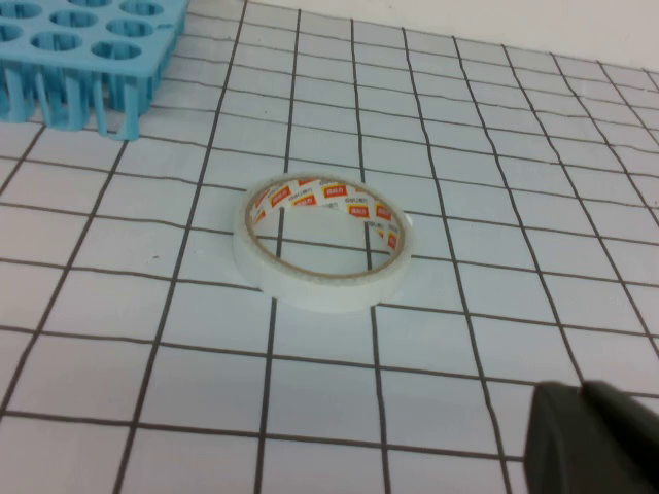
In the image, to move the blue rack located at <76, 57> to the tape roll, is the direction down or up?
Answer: Down
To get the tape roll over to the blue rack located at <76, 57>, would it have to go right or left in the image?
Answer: Left
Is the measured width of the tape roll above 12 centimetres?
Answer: No
